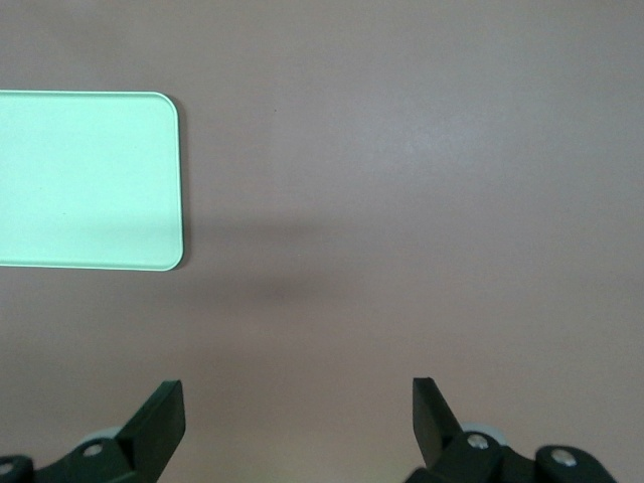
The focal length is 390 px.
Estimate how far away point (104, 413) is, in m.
0.66
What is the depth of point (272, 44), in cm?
55.1
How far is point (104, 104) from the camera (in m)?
0.57
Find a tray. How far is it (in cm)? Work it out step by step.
Pixel: (91, 178)
Opposite edges: (91, 93), (91, 268)
Size in the image = 268 - 93 = 175 px
Actual size ≈ 26.7 cm
Depth = focal length * actual size / size in the image = 390 * 26.7 / 175 = 59.5 cm
